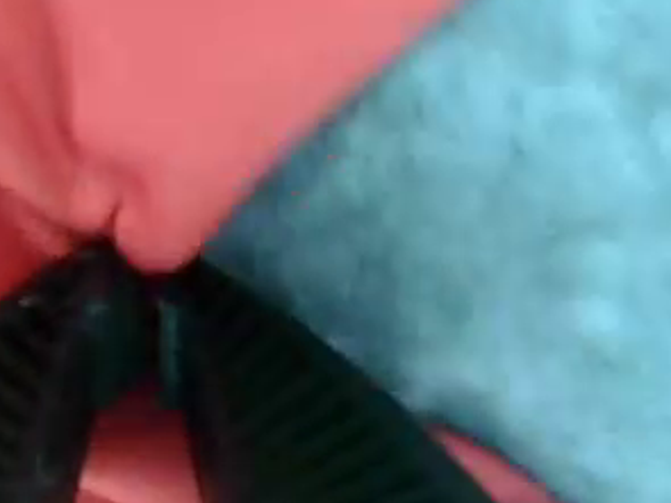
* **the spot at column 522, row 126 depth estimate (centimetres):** 10.9
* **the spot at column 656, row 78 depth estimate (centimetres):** 10.4
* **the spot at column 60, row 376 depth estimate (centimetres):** 10.5
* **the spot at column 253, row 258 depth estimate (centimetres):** 12.8
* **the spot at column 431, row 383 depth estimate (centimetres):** 14.5
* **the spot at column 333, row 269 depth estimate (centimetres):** 12.9
